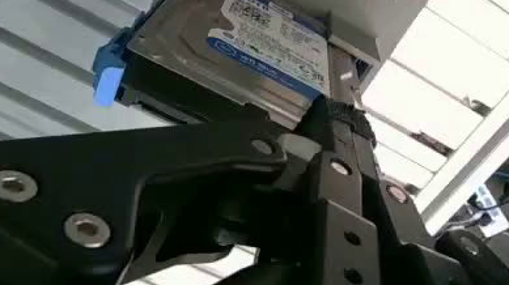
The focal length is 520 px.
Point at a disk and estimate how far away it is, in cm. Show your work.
Location: (251, 46)
Edges: (160, 5), (330, 86)
Size in pixels = sqrt((330 - 160)^2 + (86 - 5)^2) = 188 px
Real size ≈ 8.2 cm
Distance from the camera = focal length * real size / size in pixels = 520 * 8.2 / 188 = 22.7 cm
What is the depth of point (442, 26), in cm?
33.0
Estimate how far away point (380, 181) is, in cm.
12.9
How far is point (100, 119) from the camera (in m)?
0.371
